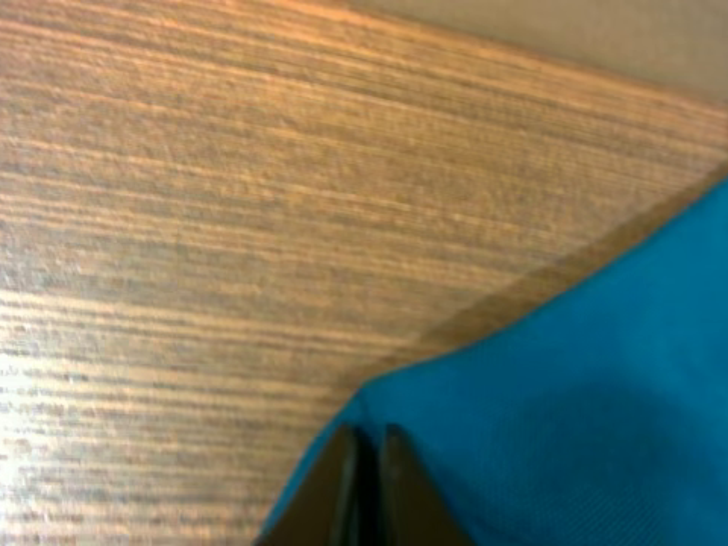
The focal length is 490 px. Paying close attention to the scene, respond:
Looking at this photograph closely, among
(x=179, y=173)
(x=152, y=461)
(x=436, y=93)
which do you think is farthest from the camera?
(x=436, y=93)

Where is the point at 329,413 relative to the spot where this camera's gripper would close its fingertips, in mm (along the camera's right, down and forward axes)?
(-8, -4, 10)

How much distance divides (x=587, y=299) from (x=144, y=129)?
11.6cm

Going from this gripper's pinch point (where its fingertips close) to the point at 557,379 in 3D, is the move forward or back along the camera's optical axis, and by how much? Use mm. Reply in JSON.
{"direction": "forward", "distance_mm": 18}

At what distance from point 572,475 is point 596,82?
4.67 inches

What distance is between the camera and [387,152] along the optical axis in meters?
0.130

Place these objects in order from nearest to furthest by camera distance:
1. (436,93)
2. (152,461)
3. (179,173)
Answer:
(152,461) → (179,173) → (436,93)

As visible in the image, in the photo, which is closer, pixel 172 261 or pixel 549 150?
pixel 172 261

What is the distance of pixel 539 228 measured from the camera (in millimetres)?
131

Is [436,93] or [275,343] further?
[436,93]

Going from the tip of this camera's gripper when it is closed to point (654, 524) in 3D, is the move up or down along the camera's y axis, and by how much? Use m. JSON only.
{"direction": "down", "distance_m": 0.022}

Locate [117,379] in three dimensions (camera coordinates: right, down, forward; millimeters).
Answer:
(-49, 21, 99)

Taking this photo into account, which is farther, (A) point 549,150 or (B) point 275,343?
(A) point 549,150

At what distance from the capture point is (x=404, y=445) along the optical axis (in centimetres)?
8.2

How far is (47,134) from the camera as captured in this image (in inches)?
4.44

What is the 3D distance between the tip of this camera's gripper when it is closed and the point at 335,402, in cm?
1.4

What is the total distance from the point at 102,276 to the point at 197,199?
27 millimetres

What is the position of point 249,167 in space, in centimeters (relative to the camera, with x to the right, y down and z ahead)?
(-2.8, -2.6, 12.0)

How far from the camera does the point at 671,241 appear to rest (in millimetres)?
133

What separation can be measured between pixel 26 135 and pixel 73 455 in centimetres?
7.1

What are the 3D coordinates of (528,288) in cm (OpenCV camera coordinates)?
(4.2, 0.4, 12.5)

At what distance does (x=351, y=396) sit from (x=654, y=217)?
103mm

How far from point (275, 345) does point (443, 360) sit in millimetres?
38

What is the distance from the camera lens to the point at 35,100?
0.377 feet

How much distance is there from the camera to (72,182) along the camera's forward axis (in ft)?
0.361

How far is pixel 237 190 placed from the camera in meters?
0.118

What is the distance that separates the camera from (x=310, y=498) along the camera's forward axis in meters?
0.065
